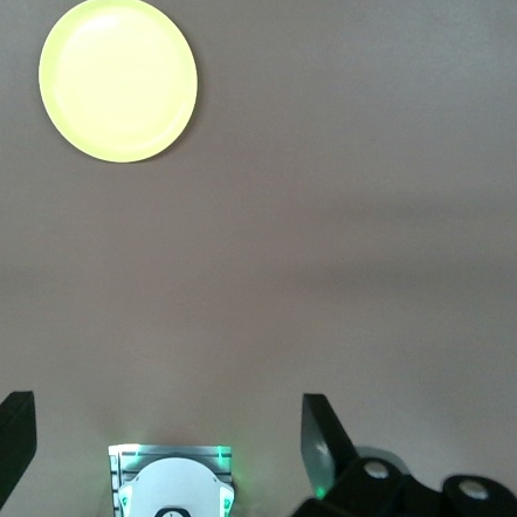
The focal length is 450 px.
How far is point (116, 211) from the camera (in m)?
0.596
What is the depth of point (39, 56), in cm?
53.6
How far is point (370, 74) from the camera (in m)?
0.540
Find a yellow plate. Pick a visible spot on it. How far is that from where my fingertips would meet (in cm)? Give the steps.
Where the fingertips would meet: at (174, 405), depth ~ 16.4 cm
Yellow plate: at (119, 83), depth ~ 54.2 cm
Forward = object depth - fingertip depth = 54.2 - 16.4 = 37.8 cm
Right of the fingertips ~ -9.0 cm
Down from the fingertips ~ -24.8 cm
Straight-line distance = sqrt(forward**2 + right**2 + down**2) = sqrt(37.8**2 + (-9.0)**2 + (-24.8)**2) = 46.1 cm
